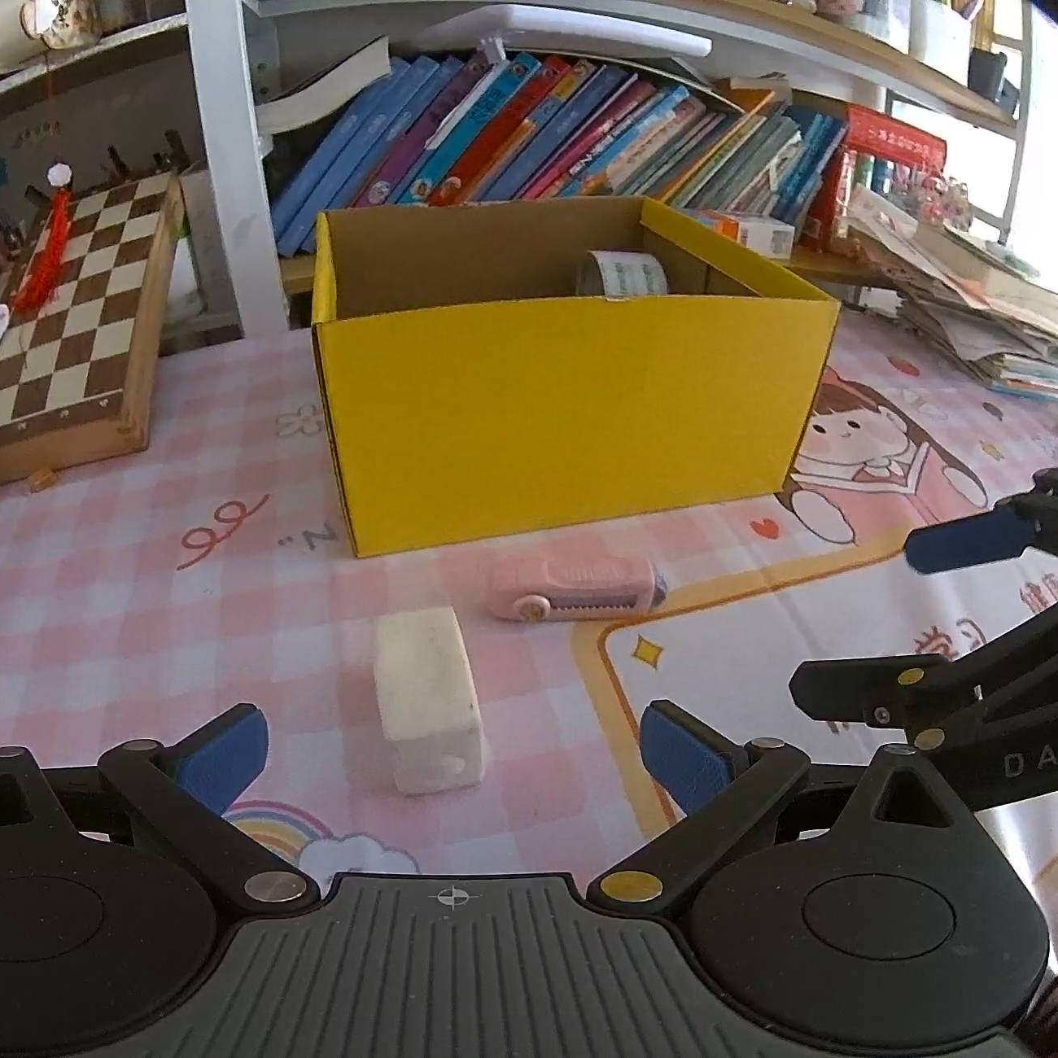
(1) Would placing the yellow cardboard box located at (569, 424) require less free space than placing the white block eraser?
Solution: No
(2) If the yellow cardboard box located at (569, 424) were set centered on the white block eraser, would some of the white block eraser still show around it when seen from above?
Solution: No
